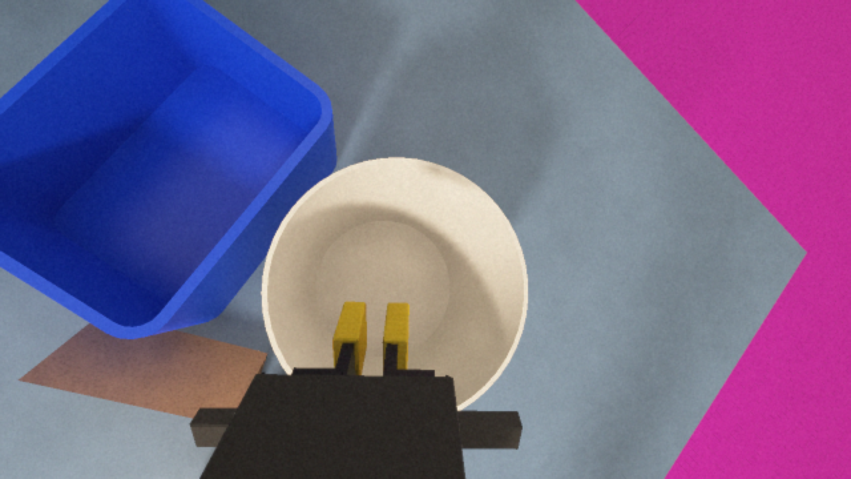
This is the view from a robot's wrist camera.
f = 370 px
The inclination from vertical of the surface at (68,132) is 0°.
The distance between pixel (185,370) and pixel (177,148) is 17 cm.
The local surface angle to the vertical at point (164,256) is 90°.
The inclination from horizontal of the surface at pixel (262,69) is 90°.
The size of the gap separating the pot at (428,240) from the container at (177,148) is 2 cm.
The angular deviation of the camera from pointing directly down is 14°.
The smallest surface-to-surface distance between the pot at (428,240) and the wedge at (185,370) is 4 cm.
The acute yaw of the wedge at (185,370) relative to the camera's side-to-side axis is 16°.
